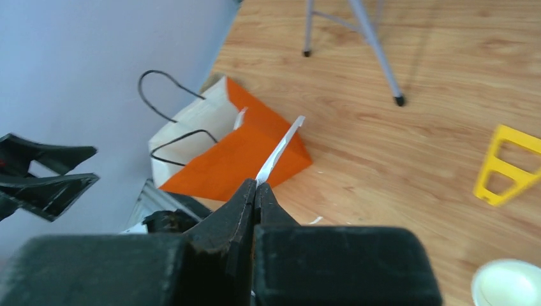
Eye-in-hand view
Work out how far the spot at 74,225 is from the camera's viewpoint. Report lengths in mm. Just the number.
822
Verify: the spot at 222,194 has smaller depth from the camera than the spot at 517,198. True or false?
False
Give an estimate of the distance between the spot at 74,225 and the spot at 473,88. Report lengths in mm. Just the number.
1073
